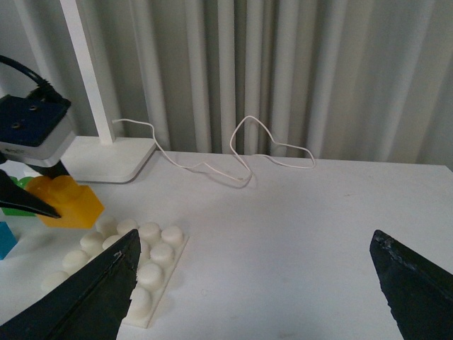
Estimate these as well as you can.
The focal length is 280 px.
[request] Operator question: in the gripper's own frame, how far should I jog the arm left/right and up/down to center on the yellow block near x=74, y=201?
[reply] Left by 0.157 m; down by 0.091 m.
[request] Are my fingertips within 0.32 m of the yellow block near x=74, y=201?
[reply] Yep.
